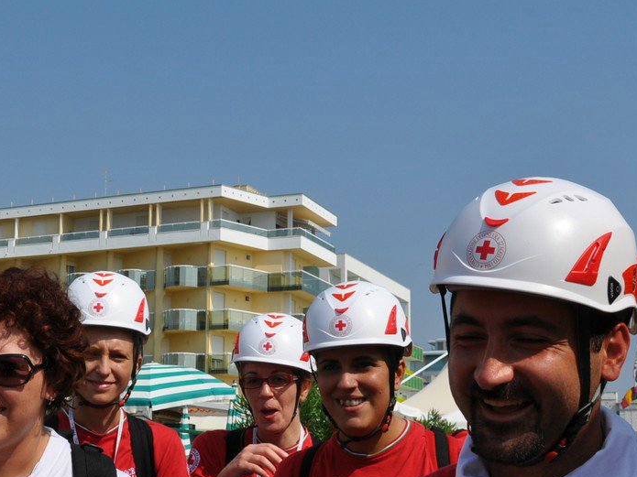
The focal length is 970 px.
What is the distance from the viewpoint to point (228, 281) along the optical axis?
77.1 meters

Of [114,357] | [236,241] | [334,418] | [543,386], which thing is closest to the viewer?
[543,386]

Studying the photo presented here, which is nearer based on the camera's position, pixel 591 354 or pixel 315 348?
pixel 591 354

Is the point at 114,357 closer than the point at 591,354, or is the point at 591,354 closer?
the point at 591,354

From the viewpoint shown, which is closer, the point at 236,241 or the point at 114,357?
the point at 114,357

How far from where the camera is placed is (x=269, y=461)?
15.5 ft

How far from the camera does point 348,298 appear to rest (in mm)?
5231

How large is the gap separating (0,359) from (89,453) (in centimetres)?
45

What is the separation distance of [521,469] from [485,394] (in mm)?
213

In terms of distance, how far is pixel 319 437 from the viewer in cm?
2720

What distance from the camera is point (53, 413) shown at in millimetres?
3923

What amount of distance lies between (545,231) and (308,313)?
113 inches

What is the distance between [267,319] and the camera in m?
6.50

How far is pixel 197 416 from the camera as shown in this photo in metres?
55.9

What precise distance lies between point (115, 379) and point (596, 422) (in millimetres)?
3429

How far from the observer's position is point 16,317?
3391 millimetres

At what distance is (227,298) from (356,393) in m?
74.1

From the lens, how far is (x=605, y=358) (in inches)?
111

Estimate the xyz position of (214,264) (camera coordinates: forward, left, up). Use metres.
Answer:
(78.15, 8.48, -2.10)

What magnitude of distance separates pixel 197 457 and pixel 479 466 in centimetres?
354

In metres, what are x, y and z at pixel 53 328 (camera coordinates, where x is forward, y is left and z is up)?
(3.48, 0.97, -0.33)

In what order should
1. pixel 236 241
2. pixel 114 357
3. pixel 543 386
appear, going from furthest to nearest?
pixel 236 241 → pixel 114 357 → pixel 543 386

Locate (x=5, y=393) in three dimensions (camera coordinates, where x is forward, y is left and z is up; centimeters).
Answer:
(321, 107, -53)
